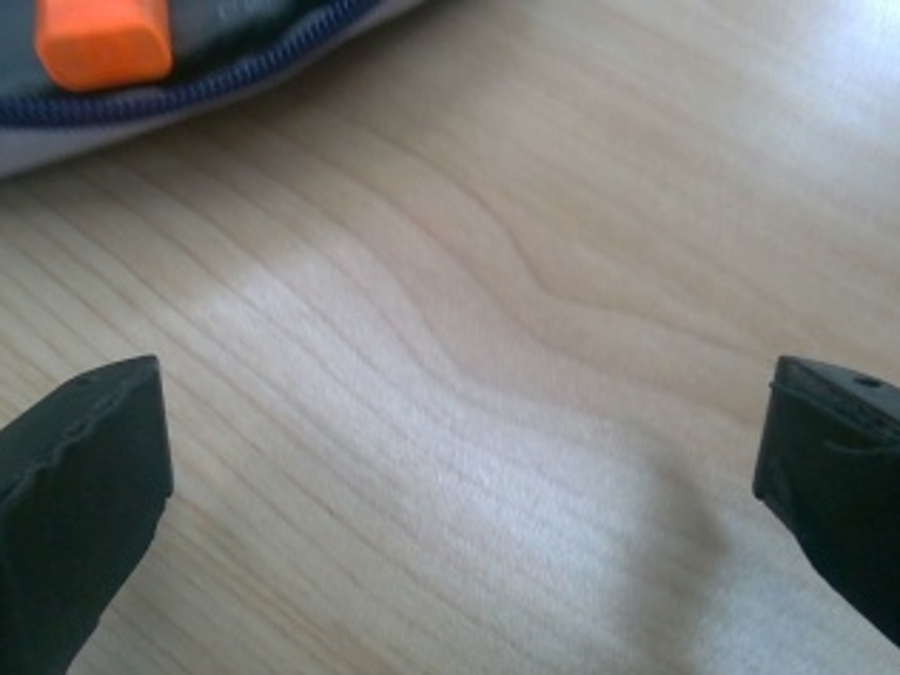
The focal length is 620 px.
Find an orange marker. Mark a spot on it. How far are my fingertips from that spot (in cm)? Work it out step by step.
Where the fingertips would meet: pixel (455, 377), depth ≈ 11.2 cm
Orange marker: pixel (103, 44), depth ≈ 11.6 cm
Forward = object depth - fingertip depth = 11.6 - 11.2 = 0.4 cm
Right of the fingertips ≈ -6.6 cm
Down from the fingertips ≈ -6.3 cm
Straight-line distance = √(forward² + right² + down²) = √(0.4² + (-6.6)² + (-6.3)²) = 9.1 cm
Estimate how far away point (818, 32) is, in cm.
16.2
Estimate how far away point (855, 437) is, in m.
0.070
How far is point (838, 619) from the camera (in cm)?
10.0
